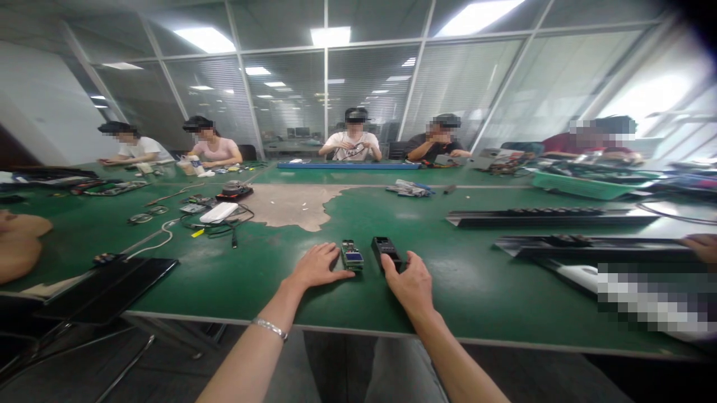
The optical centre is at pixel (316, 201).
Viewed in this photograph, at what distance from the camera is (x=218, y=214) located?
65.7 centimetres

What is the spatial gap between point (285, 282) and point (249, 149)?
2.27 m

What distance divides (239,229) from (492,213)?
0.87m

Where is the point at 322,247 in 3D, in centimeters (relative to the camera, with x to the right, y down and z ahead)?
(1.7, 16.8, 47.3)

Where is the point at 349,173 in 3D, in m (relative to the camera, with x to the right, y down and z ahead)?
(0.306, -0.342, 1.620)

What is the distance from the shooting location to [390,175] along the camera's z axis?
62.14 inches

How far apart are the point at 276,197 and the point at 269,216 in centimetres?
20.8

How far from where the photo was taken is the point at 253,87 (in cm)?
636.8

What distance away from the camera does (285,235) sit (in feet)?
1.81

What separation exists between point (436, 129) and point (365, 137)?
62.7cm

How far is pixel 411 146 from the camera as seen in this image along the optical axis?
1.77m

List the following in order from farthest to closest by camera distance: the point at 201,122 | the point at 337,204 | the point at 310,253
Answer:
the point at 201,122 > the point at 337,204 > the point at 310,253

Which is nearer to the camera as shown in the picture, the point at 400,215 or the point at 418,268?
the point at 418,268

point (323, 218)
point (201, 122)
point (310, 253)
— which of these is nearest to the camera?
point (310, 253)

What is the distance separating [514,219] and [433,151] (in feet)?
4.84

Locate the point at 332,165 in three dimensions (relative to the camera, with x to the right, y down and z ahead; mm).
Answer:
(138, -401, 1469)

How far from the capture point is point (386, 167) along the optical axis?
1430 mm

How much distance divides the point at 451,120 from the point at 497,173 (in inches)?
33.86

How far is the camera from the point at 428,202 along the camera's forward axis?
2.720 feet

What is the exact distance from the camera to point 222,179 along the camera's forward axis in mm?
1327

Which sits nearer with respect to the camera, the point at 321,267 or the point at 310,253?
the point at 321,267

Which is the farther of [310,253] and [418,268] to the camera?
[310,253]

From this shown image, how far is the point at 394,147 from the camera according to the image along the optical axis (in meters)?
2.26
